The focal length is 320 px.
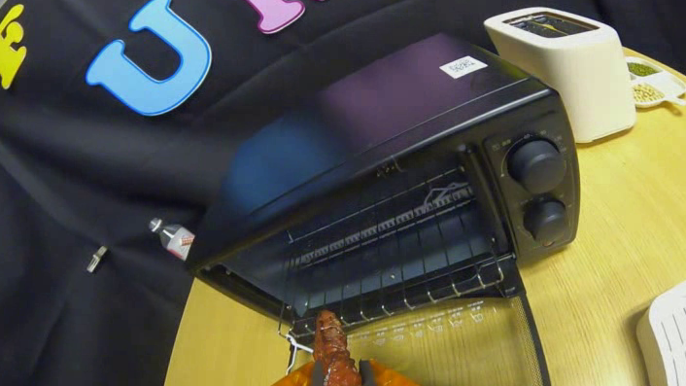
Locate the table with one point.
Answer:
(680, 203)

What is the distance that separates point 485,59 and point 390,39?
0.479 meters

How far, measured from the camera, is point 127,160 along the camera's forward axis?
68.8cm

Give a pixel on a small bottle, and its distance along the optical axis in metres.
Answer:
[175,237], 0.532 metres

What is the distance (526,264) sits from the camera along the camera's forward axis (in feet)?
0.829

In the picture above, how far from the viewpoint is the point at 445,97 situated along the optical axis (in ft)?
0.624

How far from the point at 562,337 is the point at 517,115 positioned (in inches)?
7.87

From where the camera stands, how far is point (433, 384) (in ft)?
0.728

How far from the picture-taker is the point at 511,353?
0.202 m

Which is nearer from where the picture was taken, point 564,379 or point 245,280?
point 564,379

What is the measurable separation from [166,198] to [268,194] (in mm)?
670

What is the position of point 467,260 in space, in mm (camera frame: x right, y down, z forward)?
(110, 65, 259)

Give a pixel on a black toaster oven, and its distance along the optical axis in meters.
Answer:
(389, 164), 0.178 meters

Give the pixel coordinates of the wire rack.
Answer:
(389, 262)

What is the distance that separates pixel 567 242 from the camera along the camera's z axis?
216 mm

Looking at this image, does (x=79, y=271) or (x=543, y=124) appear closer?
(x=543, y=124)

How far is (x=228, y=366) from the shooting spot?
38.6cm

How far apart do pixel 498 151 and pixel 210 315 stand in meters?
0.561

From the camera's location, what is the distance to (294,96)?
673mm

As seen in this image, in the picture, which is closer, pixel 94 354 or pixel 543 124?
pixel 543 124

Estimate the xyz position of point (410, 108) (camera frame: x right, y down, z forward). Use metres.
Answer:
(0.045, -0.066, 0.205)

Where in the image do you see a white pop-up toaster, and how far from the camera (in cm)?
(568, 67), 23.3 cm
